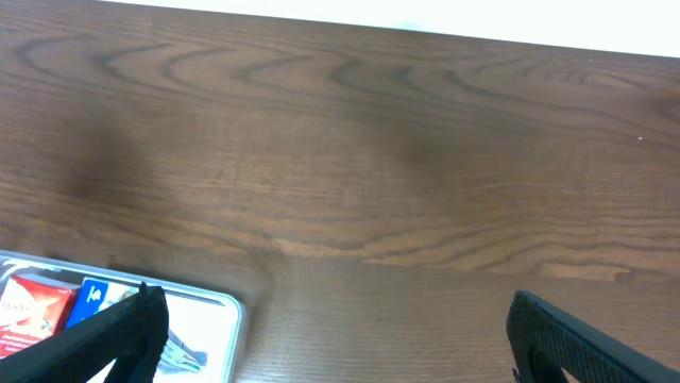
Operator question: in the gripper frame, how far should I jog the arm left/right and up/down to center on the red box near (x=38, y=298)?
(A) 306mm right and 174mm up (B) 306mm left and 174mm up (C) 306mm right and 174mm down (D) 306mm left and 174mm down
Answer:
(D)
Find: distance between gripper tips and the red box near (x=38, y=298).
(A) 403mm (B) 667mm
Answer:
(A)
